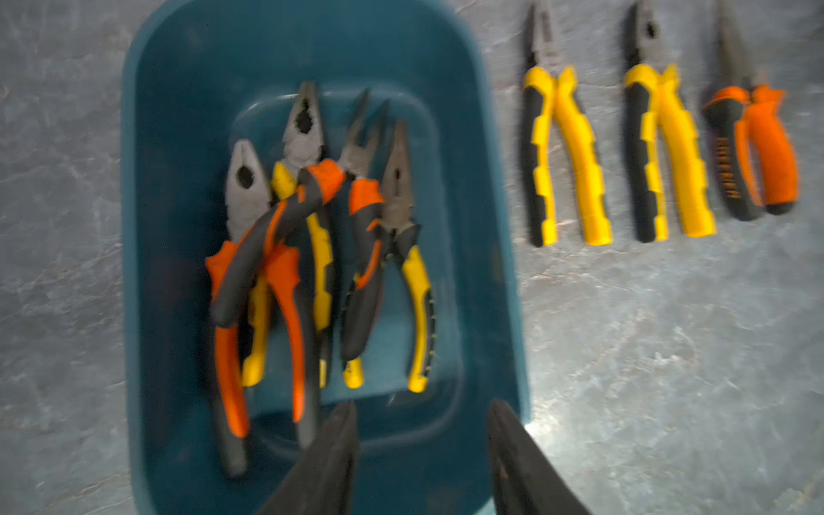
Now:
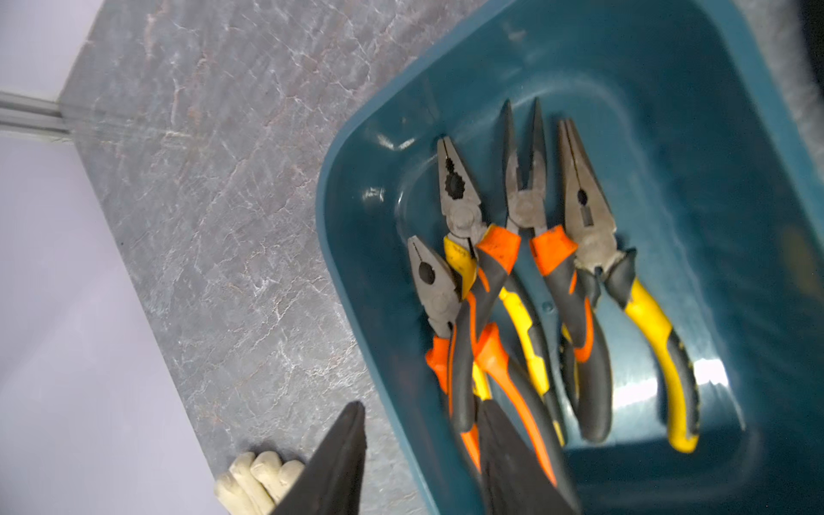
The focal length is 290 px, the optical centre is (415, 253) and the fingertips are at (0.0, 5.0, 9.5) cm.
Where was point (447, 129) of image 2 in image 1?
[314, 79]
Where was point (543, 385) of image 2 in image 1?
[323, 321]
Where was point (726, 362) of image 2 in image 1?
[454, 327]
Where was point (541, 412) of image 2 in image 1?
[313, 343]
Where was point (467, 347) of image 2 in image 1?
[259, 239]
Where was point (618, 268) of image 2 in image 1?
[406, 233]
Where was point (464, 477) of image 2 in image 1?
[197, 404]
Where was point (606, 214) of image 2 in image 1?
[409, 192]
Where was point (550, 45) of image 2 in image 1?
[398, 58]
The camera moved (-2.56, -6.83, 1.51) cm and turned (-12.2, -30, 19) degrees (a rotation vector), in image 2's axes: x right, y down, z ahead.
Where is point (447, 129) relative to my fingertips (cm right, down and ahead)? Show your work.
Match in image 1: (314, 79)
Lens distortion: small
Without the rotation = (314, 79) rotated by (12.2, 30, -19) degrees = (400, 27)
Disparity in y = 27 - 129 = -102 px
Pixels from centre = 27 - 253 = -226 px
Depth = (focal length * move down - pixels from centre * move ahead) / disparity = (290 * (-6.83) - (-226) * 1.51) / (-102) = (-1980.7 - (-341.26)) / (-102) = -1639.44 / (-102) = 16.1 cm
Right of the camera: about 1.8 cm
Down from the camera: about -6.5 cm
From the fingertips = (right, down, depth) - fingertips = (1.8, -6.5, 16.1) - (0.0, 5.0, 9.5) = (1.8, -11.5, 6.6) cm
Between the fingers? no
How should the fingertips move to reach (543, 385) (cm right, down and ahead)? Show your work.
Match in image 1: (323, 321)
Lens distortion: small
Without the rotation = (323, 321) rotated by (12.2, 30, -19) degrees = (493, 257)
Disparity in y = 257 - 385 = -128 px
Pixels from centre = 257 - 253 = 4 px
Depth = (focal length * move down - pixels from centre * move ahead) / disparity = (290 * (-6.83) - 4 * 1.51) / (-128) = (-1980.7 - 6.04) / (-128) = -1986.74 / (-128) = 15.5 cm
Right of the camera: about 6.9 cm
Down from the camera: about 6.6 cm
From the fingertips = (right, down, depth) - fingertips = (6.9, 6.6, 15.5) - (0.0, 5.0, 9.5) = (6.9, 1.6, 6.0) cm
Between the fingers? no
